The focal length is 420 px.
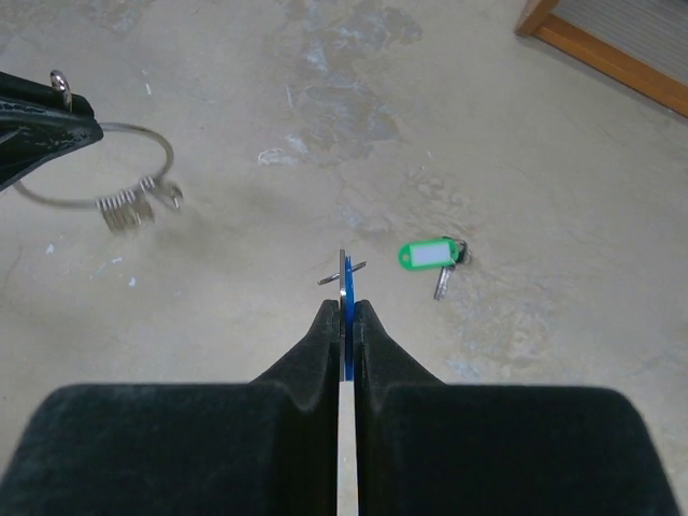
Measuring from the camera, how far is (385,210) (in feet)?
1.131

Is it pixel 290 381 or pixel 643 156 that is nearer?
pixel 290 381

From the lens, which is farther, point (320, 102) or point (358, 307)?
point (320, 102)

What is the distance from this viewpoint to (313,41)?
0.344 metres

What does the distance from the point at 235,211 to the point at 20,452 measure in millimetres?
323

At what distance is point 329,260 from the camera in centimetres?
34.3

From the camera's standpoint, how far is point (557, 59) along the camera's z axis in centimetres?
34.8

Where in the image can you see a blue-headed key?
(347, 281)

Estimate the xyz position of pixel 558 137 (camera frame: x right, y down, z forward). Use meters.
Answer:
(0.172, -0.105, 0.348)

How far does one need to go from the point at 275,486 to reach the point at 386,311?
12.25 inches

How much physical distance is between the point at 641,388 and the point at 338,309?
13.41 inches

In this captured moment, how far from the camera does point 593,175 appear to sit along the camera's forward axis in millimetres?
349

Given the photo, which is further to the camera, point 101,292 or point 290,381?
point 101,292

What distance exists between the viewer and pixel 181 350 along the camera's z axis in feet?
1.117

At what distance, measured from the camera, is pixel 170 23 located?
34.1cm

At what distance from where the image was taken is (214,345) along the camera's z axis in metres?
0.341

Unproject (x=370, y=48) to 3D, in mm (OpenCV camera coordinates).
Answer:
(16, -176, 345)

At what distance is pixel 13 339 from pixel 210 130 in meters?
0.232
